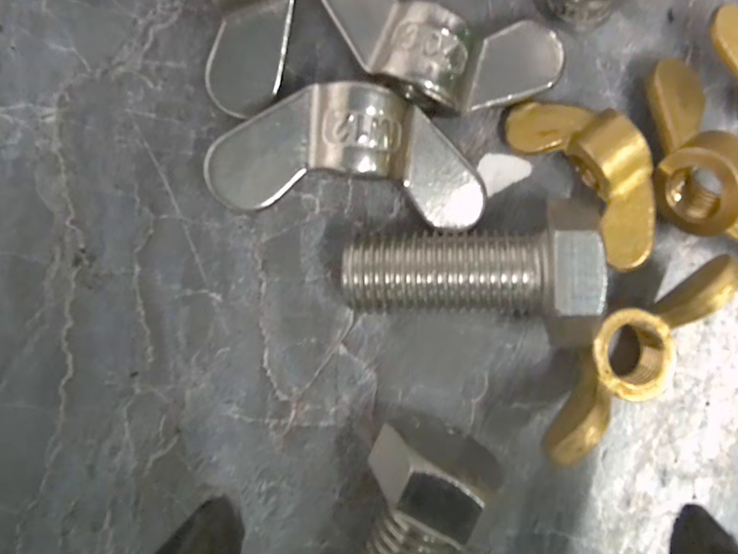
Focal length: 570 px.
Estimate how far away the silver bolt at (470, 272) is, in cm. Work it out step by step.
True size ≈ 4.8 cm
Endpoints: (341, 272), (607, 272)
Size in the image = 607 - 341 = 266 px
Depth = focal length * true size / size in the image = 570 * 4.8 / 266 = 10.3 cm
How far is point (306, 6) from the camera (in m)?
0.123
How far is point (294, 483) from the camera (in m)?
0.114
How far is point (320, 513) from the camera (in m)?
0.114
